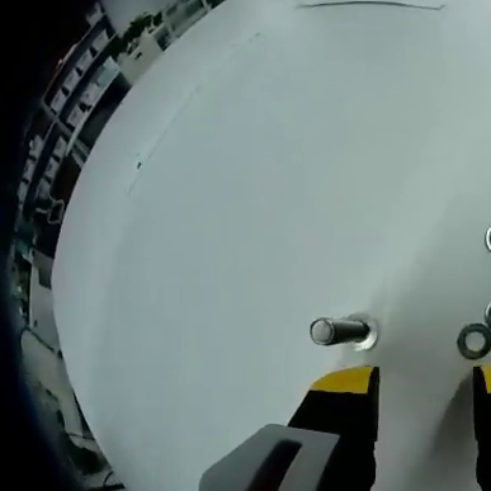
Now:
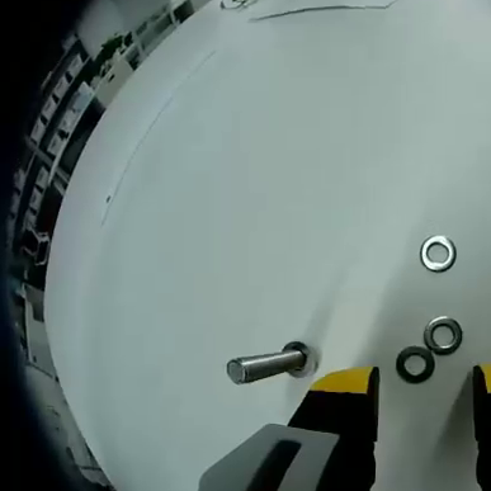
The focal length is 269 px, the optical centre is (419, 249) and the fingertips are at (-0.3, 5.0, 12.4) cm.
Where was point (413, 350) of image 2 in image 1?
[474, 327]
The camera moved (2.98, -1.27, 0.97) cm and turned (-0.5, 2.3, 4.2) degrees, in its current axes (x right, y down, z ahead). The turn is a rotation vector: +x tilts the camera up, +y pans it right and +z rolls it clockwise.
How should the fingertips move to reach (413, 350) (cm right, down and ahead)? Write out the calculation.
Match in image 1: (474, 327)
Lens distortion: small
With the camera's turn undone = (474, 327) rotated by (0.5, -2.3, -4.2) degrees = (468, 320)
Shift in x = 468 − 413 = 55 px
Pixels from centre = 468 − 419 = 49 px
Depth = (focal length × move right − pixels from centre × move ahead) ÷ shift = (269 × 2.98 − 49 × 0.97) ÷ 55 = (801.62 − 47.53) ÷ 55 = 754.09 ÷ 55 = 13.7 cm
Right of the camera ≈ -0.4 cm
Down from the camera ≈ 5.5 cm
Offset = (right, down, depth) − fingertips = (-0.4, 5.5, 13.7) − (-0.3, 5.0, 12.4) = (-0.1, 0.5, 1.3) cm
Would closing now pinch that exact spot? maybe
